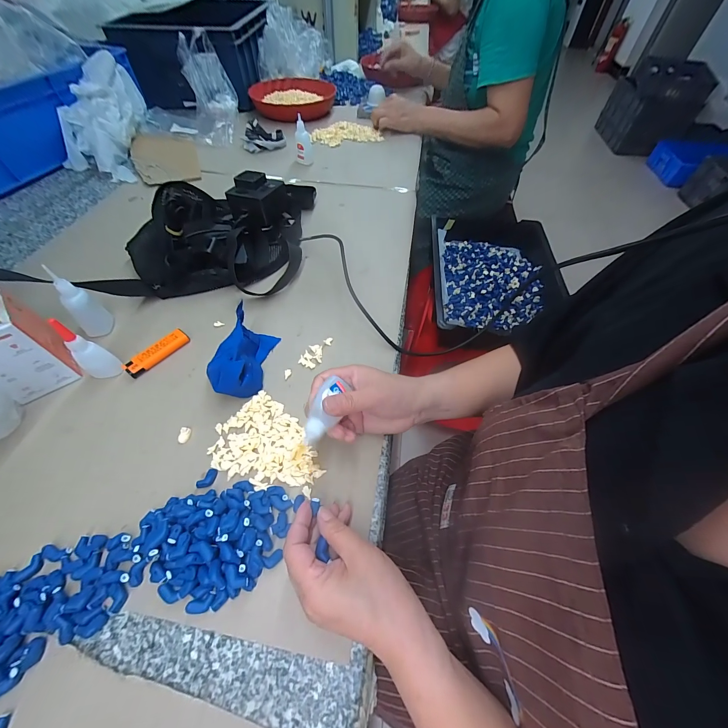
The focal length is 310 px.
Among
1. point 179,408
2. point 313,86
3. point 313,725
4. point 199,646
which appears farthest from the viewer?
point 313,86

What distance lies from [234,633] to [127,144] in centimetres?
99.7

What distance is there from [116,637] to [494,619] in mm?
294

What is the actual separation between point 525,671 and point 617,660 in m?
0.063

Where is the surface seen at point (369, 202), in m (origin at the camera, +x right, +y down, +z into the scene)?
(0.011, -0.338, 0.646)

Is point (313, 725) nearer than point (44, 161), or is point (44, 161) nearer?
point (313, 725)

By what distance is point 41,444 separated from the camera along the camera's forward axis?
0.337 m

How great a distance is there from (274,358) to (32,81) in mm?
880

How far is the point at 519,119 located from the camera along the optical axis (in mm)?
724

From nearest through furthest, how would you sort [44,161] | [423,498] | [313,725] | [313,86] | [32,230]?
[313,725], [423,498], [32,230], [44,161], [313,86]

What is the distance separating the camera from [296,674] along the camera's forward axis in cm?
23.7

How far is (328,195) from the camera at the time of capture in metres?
0.638

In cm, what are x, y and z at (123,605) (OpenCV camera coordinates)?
(-20.2, 20.2, 25.9)

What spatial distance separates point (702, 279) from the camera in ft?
0.585

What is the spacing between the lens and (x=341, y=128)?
85.2cm

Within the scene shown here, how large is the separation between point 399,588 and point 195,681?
17.2 centimetres

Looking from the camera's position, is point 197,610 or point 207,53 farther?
point 207,53

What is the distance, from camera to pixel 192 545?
10.38 inches

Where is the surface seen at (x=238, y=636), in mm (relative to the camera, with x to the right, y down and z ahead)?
(-101, 220, 249)

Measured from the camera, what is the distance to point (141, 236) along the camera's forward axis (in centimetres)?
50.3

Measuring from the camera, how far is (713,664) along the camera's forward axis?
0.114m

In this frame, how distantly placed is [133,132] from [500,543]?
1.110m

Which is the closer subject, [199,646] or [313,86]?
[199,646]
